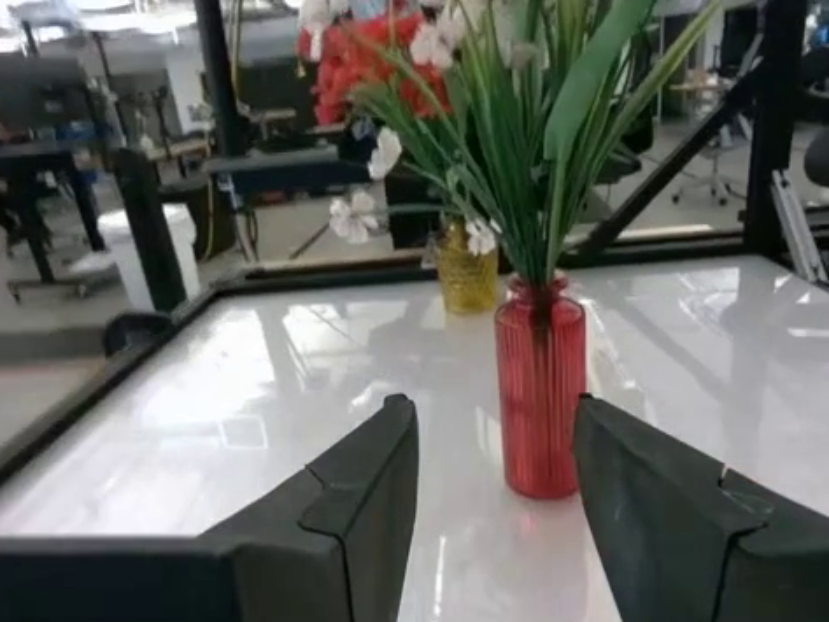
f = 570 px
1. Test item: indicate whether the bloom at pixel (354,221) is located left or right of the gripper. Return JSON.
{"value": "left"}
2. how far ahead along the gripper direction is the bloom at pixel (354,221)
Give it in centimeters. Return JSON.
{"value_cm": 28.6}
